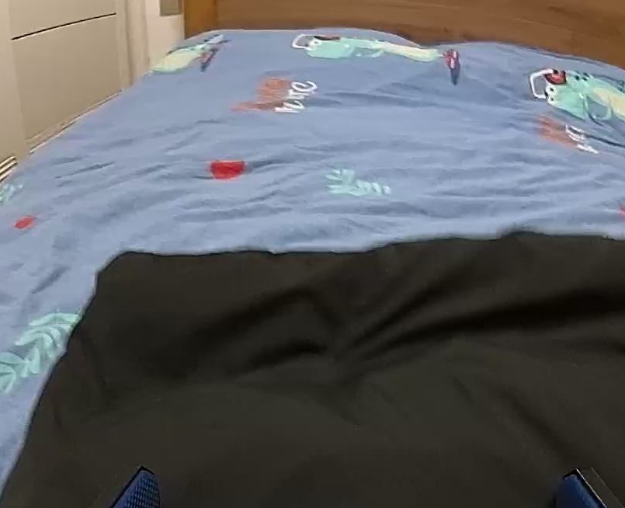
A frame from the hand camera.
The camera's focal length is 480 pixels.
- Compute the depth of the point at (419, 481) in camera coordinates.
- 4.0 in
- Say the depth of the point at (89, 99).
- 56.1 in
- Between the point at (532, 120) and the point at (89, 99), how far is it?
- 52.2 in
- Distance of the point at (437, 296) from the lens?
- 5.6 in
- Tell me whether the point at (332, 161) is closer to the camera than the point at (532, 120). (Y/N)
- Y
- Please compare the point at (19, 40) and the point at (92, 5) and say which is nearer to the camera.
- The point at (19, 40)
